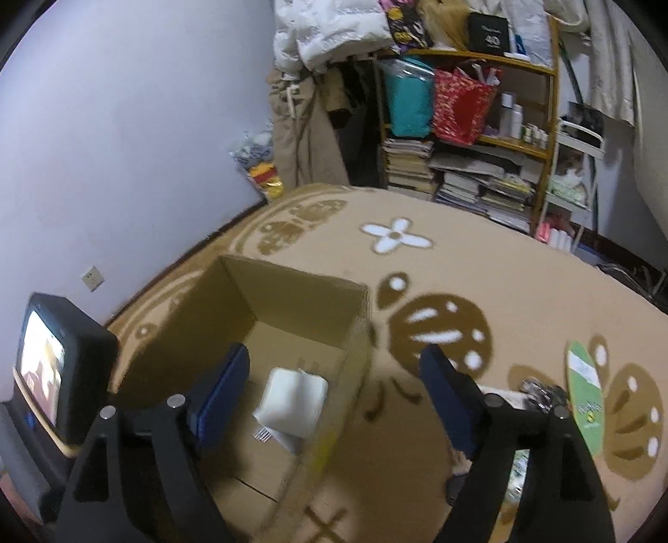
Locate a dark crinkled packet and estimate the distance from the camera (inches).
(x=544, y=393), 6.3 in
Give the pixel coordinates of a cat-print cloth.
I don't see the cat-print cloth anywhere in the frame.
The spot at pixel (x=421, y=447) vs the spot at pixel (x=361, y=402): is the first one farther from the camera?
No.
